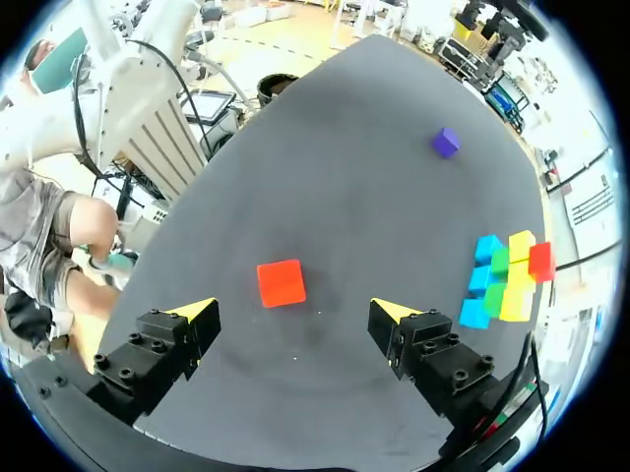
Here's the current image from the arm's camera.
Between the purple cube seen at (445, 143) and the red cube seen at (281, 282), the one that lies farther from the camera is the purple cube.
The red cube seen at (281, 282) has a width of 3 centimeters.
